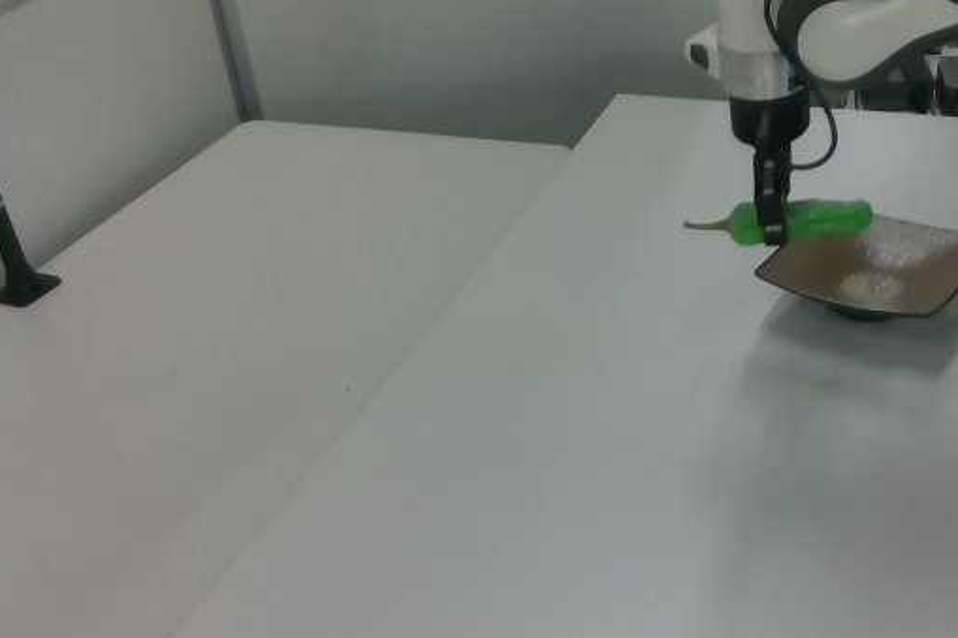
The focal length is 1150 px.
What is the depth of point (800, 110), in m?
1.074
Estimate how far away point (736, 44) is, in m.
1.020
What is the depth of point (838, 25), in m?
0.882
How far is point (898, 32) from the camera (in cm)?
87.9
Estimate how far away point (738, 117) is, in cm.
108.5
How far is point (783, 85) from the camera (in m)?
1.038
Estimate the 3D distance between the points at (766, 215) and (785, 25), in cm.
25.2
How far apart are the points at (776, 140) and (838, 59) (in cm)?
18.8
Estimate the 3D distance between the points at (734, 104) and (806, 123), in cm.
7.2
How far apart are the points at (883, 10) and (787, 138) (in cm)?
22.1
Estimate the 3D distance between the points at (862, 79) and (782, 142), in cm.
17.2
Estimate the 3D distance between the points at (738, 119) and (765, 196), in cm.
7.7
